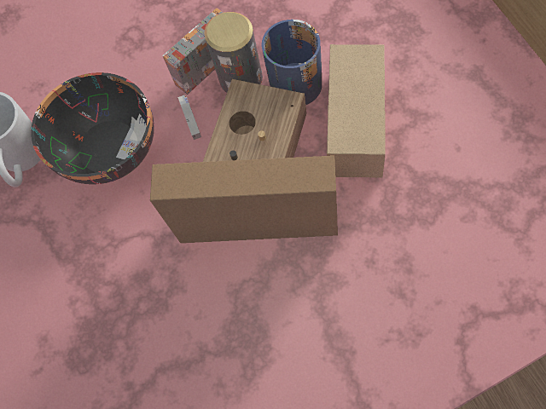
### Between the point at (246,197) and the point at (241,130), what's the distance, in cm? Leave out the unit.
21.3

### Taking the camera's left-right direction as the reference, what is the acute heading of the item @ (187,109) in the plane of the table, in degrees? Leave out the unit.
70

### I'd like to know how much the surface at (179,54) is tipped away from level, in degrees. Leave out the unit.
1

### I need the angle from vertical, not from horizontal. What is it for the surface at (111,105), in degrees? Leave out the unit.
40

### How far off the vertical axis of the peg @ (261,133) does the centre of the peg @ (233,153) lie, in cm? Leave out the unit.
4.7

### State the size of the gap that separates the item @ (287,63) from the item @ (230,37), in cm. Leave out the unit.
1.1

